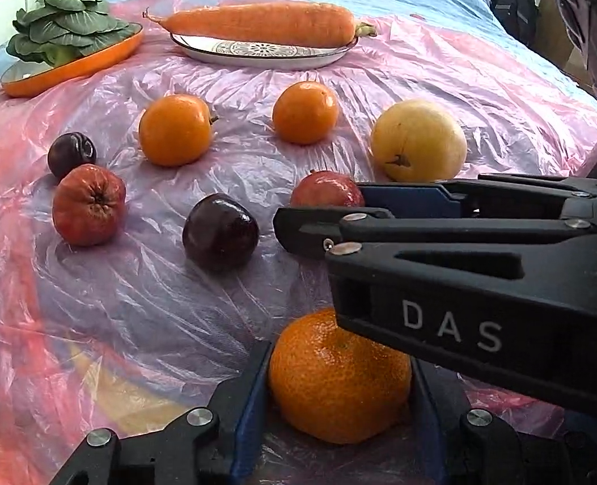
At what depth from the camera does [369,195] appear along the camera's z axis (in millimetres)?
151

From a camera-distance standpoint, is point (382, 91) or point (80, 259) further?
point (382, 91)

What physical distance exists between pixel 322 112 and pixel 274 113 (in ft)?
0.090

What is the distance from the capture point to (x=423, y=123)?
0.163 metres

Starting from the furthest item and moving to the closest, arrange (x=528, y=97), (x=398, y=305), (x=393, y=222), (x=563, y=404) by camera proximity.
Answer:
1. (x=528, y=97)
2. (x=393, y=222)
3. (x=398, y=305)
4. (x=563, y=404)

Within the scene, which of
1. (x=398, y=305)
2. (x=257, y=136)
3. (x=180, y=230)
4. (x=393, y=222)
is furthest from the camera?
(x=257, y=136)

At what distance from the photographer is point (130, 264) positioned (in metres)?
0.127

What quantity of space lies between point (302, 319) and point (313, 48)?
290 millimetres

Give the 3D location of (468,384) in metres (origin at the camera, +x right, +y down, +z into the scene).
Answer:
(0.062, 0.053, 0.110)

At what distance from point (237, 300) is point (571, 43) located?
1932 mm

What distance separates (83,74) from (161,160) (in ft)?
0.624

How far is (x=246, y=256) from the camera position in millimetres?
135

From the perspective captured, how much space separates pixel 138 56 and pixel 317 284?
308 mm

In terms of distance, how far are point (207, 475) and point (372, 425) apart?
4.8cm

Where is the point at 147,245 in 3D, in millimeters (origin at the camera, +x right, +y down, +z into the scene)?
(-62, 1, 134)

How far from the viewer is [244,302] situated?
0.126 meters

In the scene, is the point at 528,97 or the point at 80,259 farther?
the point at 528,97

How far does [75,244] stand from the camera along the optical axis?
0.125 m

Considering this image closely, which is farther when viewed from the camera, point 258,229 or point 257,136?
point 257,136

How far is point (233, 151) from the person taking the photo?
0.604ft

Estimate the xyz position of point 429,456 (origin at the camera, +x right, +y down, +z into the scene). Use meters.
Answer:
(0.031, 0.053, 0.070)

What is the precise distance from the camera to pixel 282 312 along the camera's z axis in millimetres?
124

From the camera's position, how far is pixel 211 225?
12.7 cm
